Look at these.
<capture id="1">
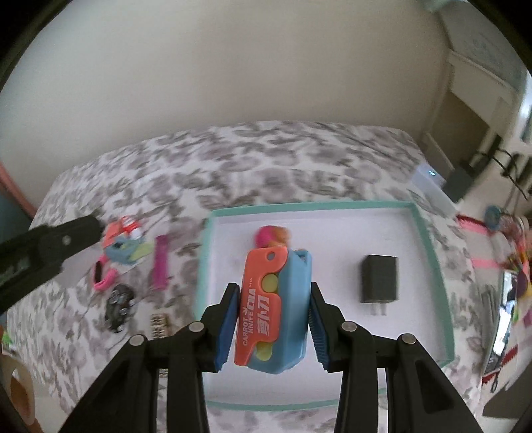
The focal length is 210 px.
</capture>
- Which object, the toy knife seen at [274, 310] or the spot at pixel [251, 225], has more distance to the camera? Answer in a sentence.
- Seen from the camera, of the toy knife seen at [274, 310] and the spot at pixel [251, 225] the further one is the spot at pixel [251, 225].
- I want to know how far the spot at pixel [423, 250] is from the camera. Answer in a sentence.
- The spot at pixel [423, 250] sits 8.9 inches from the camera.
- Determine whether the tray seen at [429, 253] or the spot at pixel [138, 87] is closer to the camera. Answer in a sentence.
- Of the tray seen at [429, 253] and the spot at pixel [138, 87], the one in front from the camera's view is the tray seen at [429, 253].
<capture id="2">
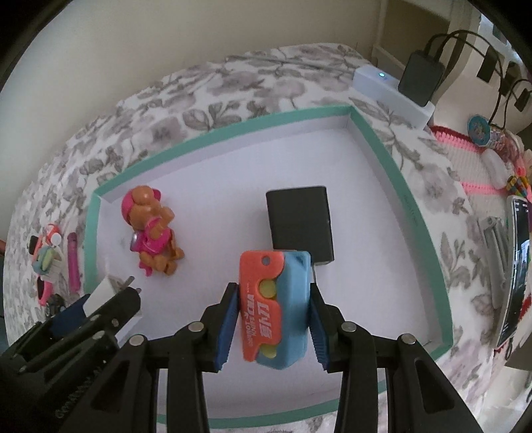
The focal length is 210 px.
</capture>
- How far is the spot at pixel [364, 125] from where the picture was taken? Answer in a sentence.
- The camera depth at the spot at pixel [364, 125] is 6.1 inches.
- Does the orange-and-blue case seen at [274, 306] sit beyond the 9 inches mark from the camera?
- no
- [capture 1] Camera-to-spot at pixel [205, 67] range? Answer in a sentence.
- Along the camera's viewing axis, the spot at pixel [205, 67] is 12.9 inches out.
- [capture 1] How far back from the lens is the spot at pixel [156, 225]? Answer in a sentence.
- The image puts the spot at pixel [156, 225] at a depth of 11.5 inches.
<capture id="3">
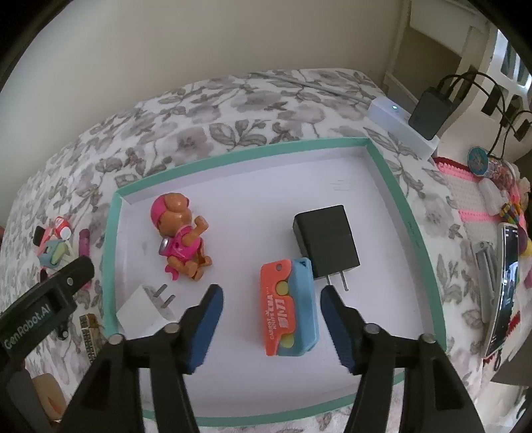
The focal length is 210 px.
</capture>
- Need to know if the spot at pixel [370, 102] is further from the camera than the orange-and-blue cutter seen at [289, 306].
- yes
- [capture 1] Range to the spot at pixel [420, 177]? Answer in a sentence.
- The depth of the spot at pixel [420, 177] is 11.2 inches.
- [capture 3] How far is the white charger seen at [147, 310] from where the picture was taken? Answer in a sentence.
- The depth of the white charger seen at [147, 310] is 5.3 inches.
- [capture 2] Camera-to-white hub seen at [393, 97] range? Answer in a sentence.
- The depth of the white hub seen at [393, 97] is 7.0 inches.
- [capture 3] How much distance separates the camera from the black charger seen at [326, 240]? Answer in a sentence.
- From where the picture was taken, the black charger seen at [326, 240] is about 5.8 inches away.
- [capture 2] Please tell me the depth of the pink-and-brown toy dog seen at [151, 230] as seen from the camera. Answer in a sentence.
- The pink-and-brown toy dog seen at [151, 230] sits 5.4 inches from the camera.
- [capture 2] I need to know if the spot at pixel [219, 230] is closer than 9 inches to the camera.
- yes
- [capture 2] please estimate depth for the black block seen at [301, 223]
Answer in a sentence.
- The image puts the black block seen at [301, 223] at a depth of 5.0 inches.
